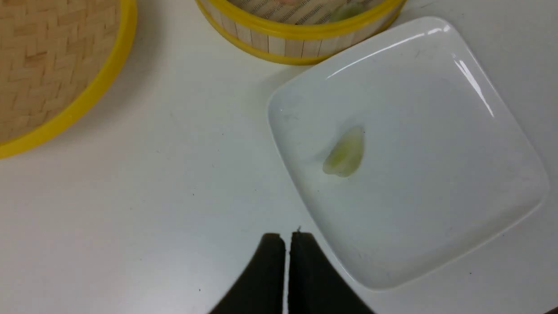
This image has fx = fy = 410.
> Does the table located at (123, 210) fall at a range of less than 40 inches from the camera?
Yes.
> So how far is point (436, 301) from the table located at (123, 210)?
Just about 12.8 inches.
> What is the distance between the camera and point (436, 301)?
15.8 inches.
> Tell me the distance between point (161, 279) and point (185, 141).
About 5.6 inches, straight-line.
